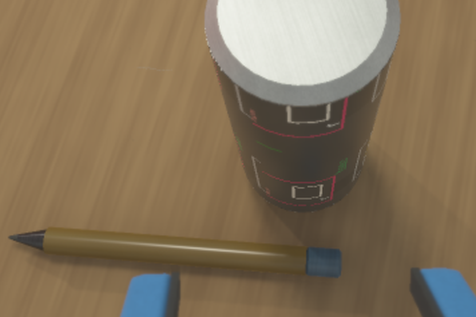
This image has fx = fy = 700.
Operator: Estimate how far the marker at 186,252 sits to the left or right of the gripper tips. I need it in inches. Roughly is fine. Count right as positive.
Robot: -1
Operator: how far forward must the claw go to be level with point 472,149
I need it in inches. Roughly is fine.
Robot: 7
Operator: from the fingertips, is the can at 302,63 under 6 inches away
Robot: yes
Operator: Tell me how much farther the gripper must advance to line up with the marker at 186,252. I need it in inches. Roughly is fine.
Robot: 6
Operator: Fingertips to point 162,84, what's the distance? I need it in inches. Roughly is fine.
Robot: 9
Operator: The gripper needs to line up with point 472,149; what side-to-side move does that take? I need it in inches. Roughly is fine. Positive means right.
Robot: 4
